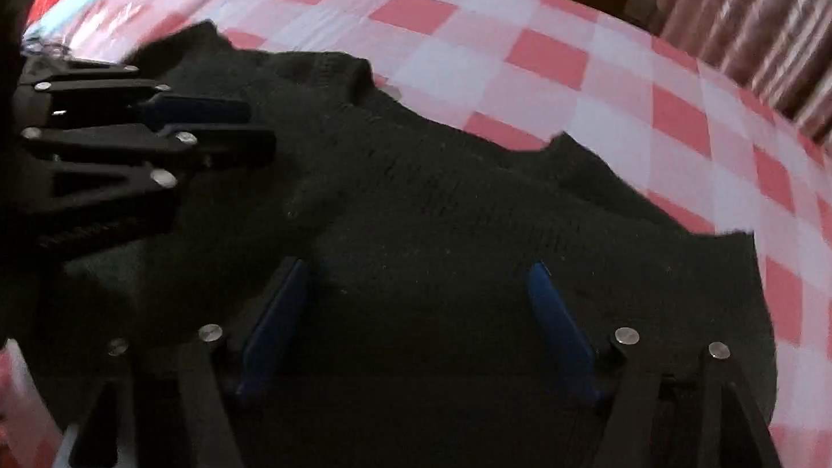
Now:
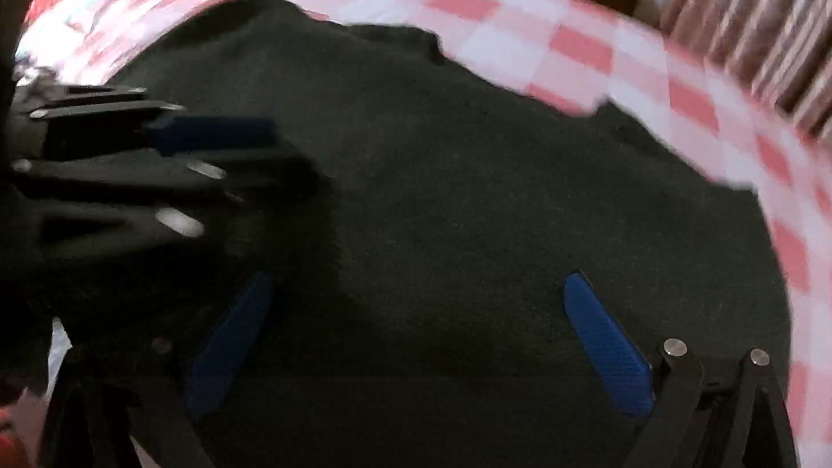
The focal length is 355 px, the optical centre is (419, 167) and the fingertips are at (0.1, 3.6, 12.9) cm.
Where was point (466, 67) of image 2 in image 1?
[397, 98]
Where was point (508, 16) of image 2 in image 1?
[464, 23]
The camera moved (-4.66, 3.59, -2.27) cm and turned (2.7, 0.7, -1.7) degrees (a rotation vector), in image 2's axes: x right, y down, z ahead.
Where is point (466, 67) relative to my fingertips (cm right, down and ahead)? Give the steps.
In image 1: (397, 98)
Lens distortion: small
With the camera's turn undone = (397, 98) rotated by (-2.7, -0.7, 1.7) degrees = (395, 114)
Shift in x = 395 - 466 = -71 px
Pixels from centre = 395 - 419 = -24 px
Depth = (focal length × move right - pixels from centre × move ahead) / shift = (355 × (-4.66) - (-24) × (-2.27)) / (-71) = (-1654.3 - 54.48) / (-71) = -1708.78 / (-71) = 24.1 cm
Right of the camera ≈ 3.3 cm
Down from the camera ≈ -7.0 cm
Offset = (right, down, depth) - fingertips = (3.3, -7.0, 24.1) - (0.1, 3.6, 12.9) = (3.2, -10.6, 11.2) cm
Between the fingers? no
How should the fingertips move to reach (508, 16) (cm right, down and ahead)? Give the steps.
In image 1: (464, 23)
Lens distortion: too large to triangulate
Depth by eye ≈ 30.2 cm
Right of the camera ≈ 8.3 cm
Down from the camera ≈ -14.0 cm
Offset = (right, down, depth) - fingertips = (8.3, -14.0, 30.2) - (0.1, 3.6, 12.9) = (8.2, -17.6, 17.3) cm
Between the fingers? no
